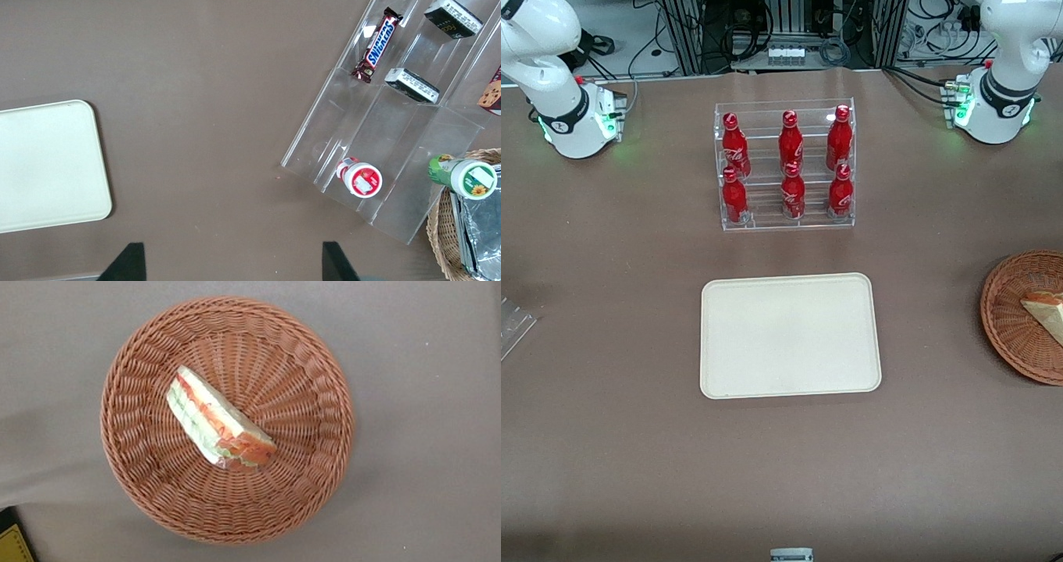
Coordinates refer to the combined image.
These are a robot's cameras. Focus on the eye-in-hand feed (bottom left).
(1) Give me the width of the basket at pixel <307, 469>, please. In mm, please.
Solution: 293 mm.
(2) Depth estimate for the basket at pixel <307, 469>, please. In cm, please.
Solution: 59.2 cm.
